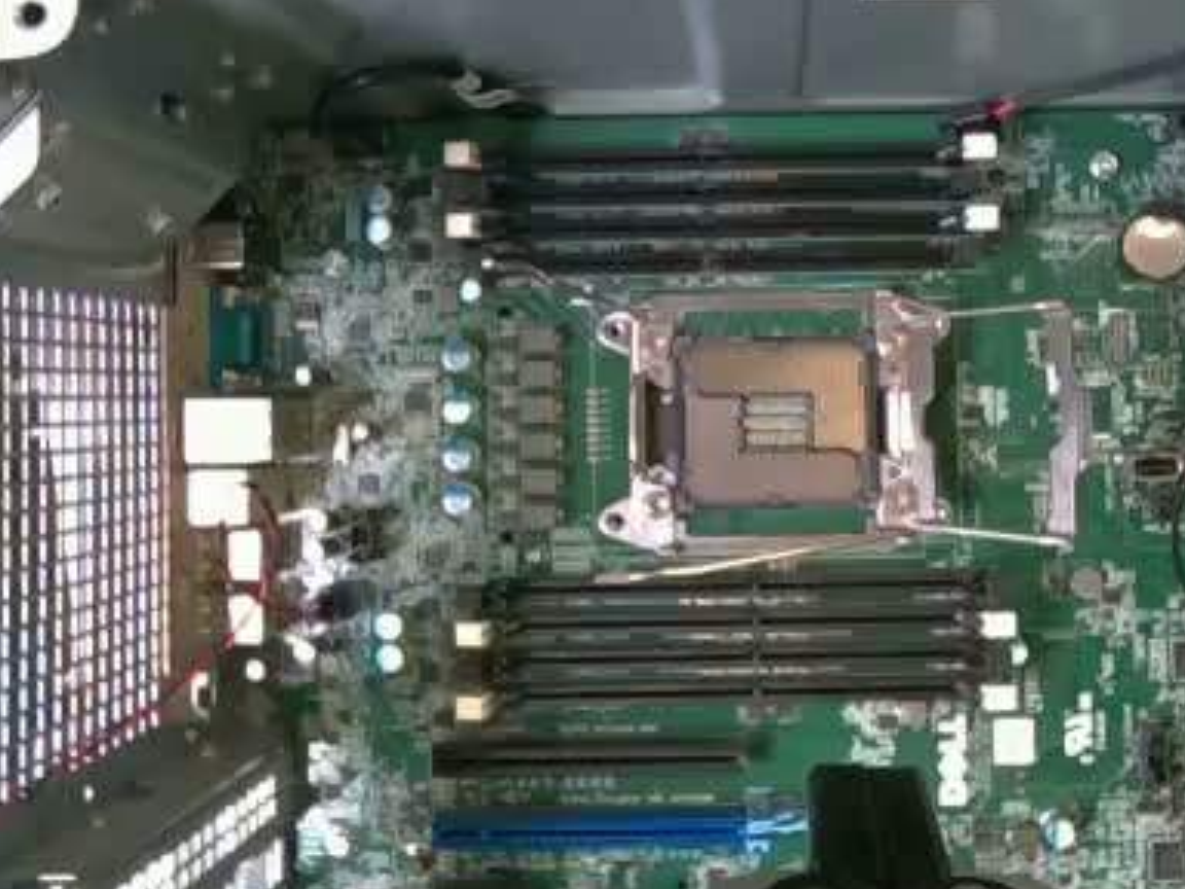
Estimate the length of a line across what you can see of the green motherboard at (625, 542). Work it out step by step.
True span ≈ 25.8 cm
Edge pixels: (295, 574), (1167, 491)
Apparent span = √((1167 − 295)² + (574 − 491)²) = 876 px
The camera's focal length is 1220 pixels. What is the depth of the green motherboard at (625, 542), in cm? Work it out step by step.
Distance = focal length × true span / apparent span = 1220 × 25.8 / 876 = 35.9 cm
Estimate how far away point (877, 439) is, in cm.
35.7
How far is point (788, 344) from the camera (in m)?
0.359
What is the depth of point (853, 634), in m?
0.355
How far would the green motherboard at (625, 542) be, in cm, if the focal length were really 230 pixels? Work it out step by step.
Distance = focal length × true span / apparent span = 230 × 25.8 / 876 = 6.8 cm
